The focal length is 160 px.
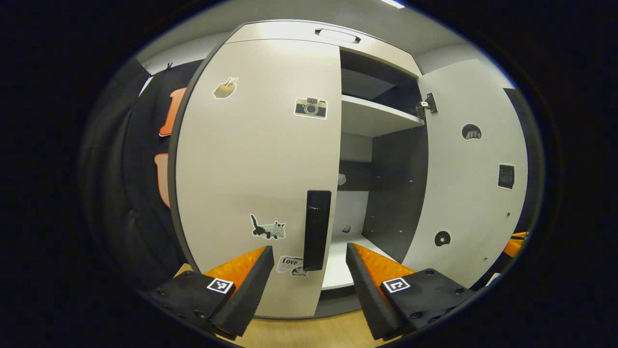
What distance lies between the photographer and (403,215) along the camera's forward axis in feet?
1.198

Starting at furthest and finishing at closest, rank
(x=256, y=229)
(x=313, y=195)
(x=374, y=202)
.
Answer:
1. (x=374, y=202)
2. (x=256, y=229)
3. (x=313, y=195)

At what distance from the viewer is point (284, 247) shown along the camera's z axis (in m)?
0.220

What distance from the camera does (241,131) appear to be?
0.197 meters

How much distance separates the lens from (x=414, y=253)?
0.935ft

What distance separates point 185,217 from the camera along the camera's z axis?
0.185m

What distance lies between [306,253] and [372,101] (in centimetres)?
61.2

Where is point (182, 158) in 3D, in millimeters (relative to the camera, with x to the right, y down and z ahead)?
(-194, -31, 180)

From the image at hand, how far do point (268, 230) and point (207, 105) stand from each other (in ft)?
0.802

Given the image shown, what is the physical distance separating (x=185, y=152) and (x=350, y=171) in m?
0.491

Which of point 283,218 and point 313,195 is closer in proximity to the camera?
point 313,195

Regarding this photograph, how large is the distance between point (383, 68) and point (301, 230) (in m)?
0.478

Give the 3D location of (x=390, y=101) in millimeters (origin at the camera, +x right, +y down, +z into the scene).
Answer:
(274, -282, 408)

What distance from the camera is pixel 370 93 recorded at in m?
0.457

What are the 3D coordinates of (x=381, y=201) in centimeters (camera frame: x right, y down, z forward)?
(25.0, 9.8, 48.2)

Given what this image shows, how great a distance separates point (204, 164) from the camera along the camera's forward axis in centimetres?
18.9

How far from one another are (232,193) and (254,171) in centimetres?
4.9

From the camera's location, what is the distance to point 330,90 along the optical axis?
21.4 centimetres

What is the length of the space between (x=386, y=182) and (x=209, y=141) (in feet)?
1.618

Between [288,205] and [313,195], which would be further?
[288,205]

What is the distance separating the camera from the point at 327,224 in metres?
0.189

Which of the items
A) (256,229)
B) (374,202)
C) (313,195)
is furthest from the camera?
(374,202)

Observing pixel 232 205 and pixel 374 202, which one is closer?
pixel 232 205
